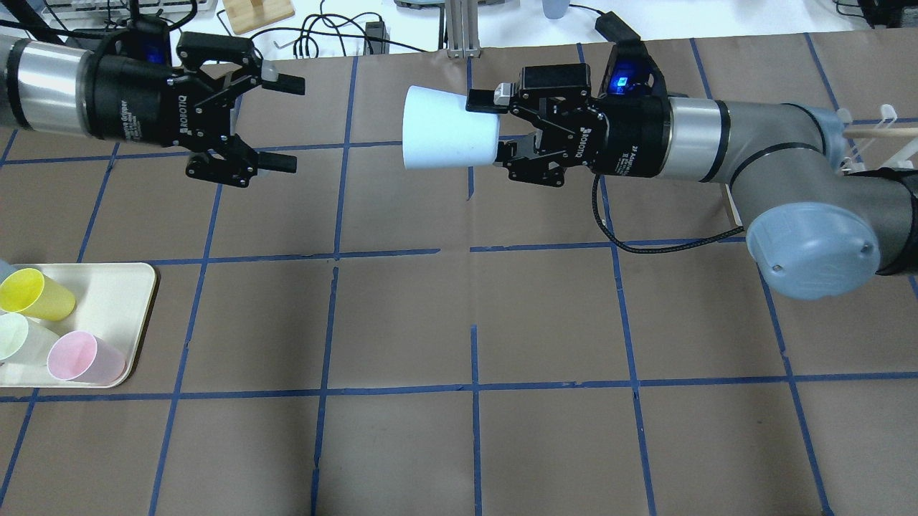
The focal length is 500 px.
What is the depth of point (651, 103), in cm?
44.5
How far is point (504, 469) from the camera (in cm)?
73.5
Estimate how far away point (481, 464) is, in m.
0.74
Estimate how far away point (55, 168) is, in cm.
100.7
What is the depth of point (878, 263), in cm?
35.5
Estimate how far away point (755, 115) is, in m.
0.44
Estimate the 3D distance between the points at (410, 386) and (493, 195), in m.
0.37
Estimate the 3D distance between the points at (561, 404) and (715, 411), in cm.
22.7
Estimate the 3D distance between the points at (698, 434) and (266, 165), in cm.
69.4
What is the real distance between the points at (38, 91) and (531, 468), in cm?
70.4
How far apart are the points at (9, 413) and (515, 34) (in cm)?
122.5
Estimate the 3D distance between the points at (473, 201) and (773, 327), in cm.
53.5
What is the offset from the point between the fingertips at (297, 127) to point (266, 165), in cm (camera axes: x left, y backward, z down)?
3.6, -1.4, 3.6
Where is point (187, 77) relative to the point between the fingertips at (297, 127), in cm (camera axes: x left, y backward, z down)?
7.3, 6.7, -2.5
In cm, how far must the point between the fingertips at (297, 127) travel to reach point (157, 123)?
12.1
